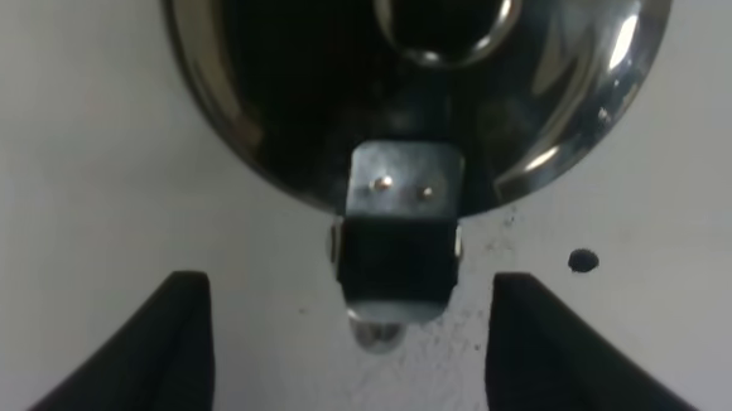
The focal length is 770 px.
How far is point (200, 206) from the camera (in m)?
0.216
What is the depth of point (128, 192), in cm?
21.4
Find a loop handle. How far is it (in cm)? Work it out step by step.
Pixel: (400, 250)
Opposite edges: (391, 325), (400, 142)
Size in the image = √((400 − 391)² + (325 − 142)²) = 183 px
Real size ≈ 2.8 cm
Distance from the camera = focal length × real size / size in the image = 770 × 2.8 / 183 = 11.8 cm
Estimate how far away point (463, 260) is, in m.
0.220
